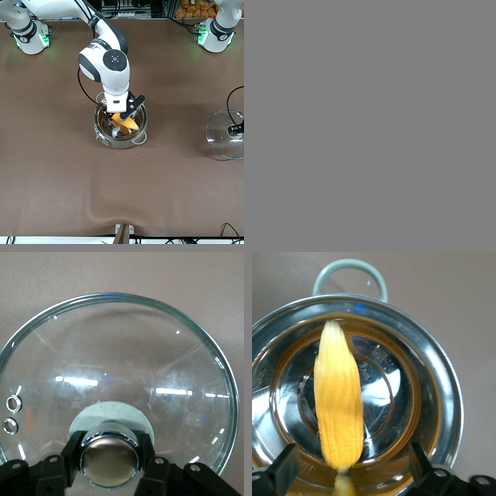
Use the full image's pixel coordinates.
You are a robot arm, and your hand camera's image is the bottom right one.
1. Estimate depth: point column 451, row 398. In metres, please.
Approx. 0.207 m.
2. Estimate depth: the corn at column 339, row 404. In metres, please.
Approx. 0.200 m.
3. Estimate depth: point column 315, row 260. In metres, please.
Approx. 0.303 m.
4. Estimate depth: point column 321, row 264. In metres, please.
Approx. 0.305 m.
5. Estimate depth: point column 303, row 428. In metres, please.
Approx. 0.252 m.
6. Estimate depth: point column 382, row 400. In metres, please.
Approx. 0.287 m.
